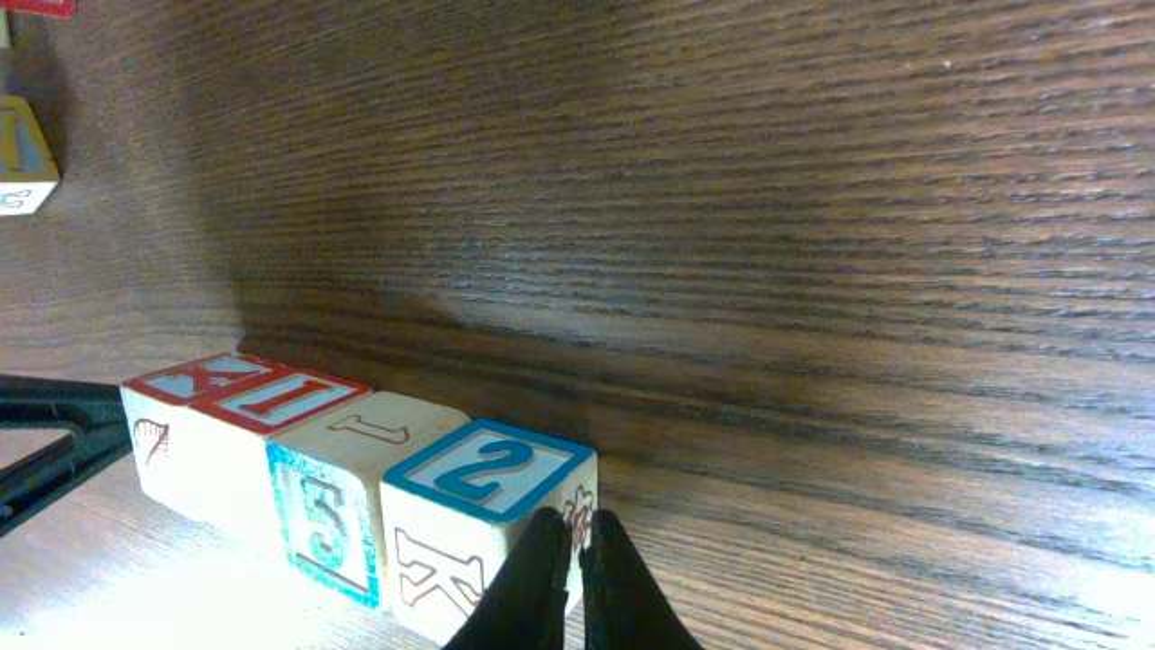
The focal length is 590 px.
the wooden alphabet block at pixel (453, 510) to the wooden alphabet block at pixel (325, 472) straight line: 3 cm
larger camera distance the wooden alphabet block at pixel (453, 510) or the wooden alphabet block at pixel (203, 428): the wooden alphabet block at pixel (203, 428)
